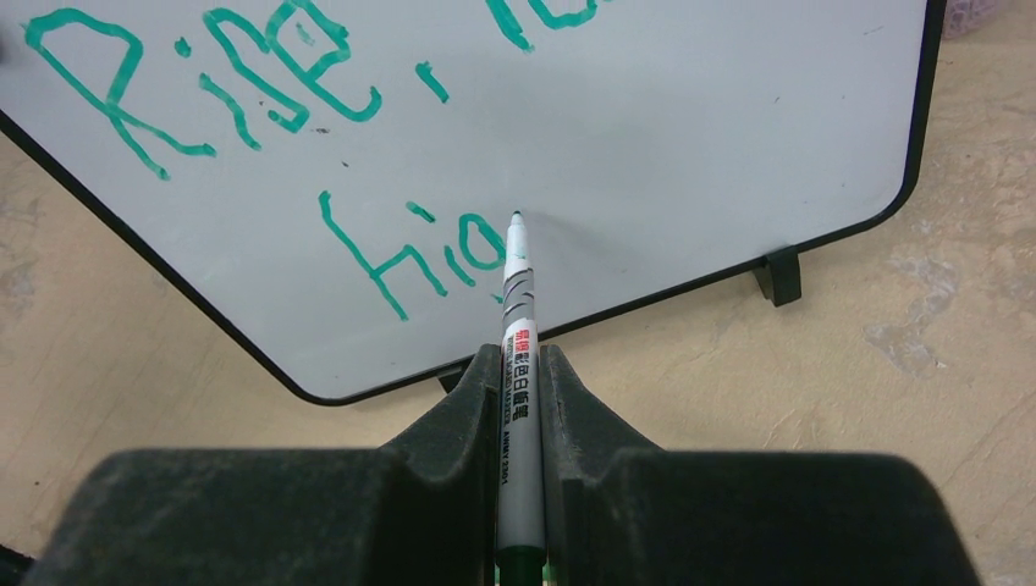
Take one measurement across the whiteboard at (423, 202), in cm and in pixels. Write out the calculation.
Physical size ≈ 31.9 cm
Opposite edges: (84, 202), (901, 202)
Size in pixels = 901 − 84 = 817 px
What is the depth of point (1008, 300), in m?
0.24
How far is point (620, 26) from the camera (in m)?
0.17
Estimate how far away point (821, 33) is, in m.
0.17
